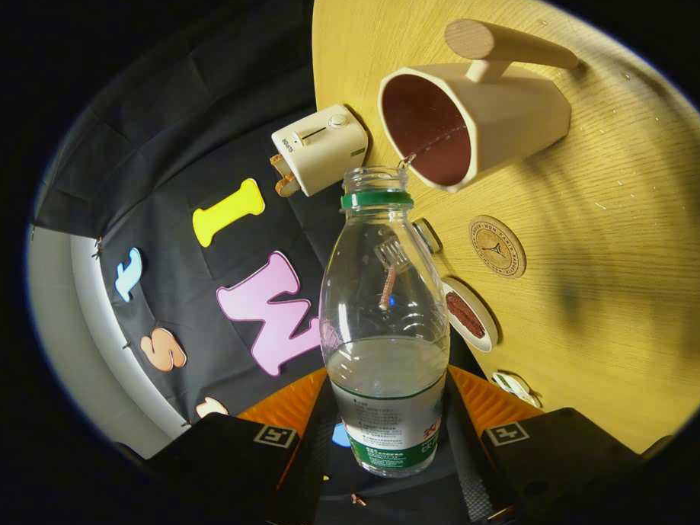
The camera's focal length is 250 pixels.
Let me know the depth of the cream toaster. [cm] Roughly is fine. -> Approx. 39 centimetres.
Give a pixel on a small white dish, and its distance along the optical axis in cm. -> (469, 314), 40 centimetres
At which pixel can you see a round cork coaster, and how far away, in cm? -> (497, 246), 26 centimetres
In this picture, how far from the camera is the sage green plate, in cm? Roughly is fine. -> I don't see the sage green plate anywhere in the frame.
